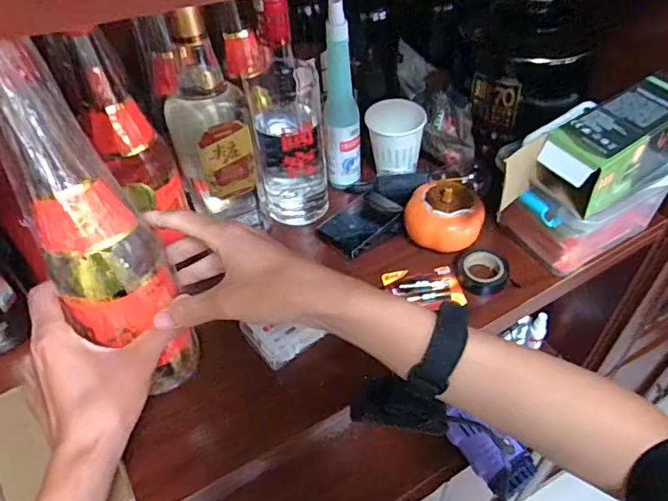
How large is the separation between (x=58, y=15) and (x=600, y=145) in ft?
1.399

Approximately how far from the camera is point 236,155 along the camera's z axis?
1.797 ft

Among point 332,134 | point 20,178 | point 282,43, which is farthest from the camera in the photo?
point 332,134

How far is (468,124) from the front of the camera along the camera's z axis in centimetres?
61.8

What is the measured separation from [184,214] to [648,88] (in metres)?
0.474

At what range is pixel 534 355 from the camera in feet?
1.135

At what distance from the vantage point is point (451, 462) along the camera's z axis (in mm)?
813

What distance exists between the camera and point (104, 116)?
476mm

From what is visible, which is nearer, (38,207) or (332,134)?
(38,207)

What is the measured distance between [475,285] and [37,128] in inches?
16.33

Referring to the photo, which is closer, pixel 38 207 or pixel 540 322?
pixel 38 207

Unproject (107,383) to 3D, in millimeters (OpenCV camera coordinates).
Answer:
(-146, 88, 360)

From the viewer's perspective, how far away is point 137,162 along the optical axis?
0.507 meters

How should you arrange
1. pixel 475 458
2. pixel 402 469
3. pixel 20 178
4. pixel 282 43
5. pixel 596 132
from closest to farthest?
pixel 20 178 → pixel 596 132 → pixel 282 43 → pixel 475 458 → pixel 402 469

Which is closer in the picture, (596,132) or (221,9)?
(596,132)

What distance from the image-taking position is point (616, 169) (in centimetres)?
46.4

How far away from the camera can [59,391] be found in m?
0.353

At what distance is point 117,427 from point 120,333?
6.9 centimetres

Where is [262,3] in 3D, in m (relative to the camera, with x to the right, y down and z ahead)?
(-0.059, -0.219, 0.482)

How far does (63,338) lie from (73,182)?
10.5cm

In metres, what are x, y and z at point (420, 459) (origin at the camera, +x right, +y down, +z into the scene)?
(0.148, 0.351, 0.833)

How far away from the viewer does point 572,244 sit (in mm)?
526

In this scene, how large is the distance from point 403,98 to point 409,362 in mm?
449
